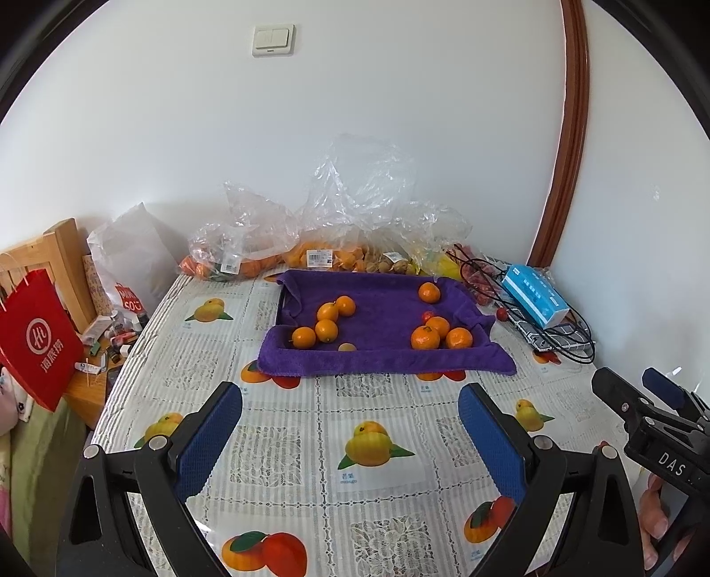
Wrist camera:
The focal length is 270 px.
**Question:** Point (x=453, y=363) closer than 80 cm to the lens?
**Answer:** Yes.

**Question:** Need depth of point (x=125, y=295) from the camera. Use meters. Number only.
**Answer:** 0.497

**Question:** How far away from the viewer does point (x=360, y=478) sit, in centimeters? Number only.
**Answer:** 24.3

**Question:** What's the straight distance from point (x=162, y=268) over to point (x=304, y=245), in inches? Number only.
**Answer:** 13.6

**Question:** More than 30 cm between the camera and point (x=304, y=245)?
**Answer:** Yes.

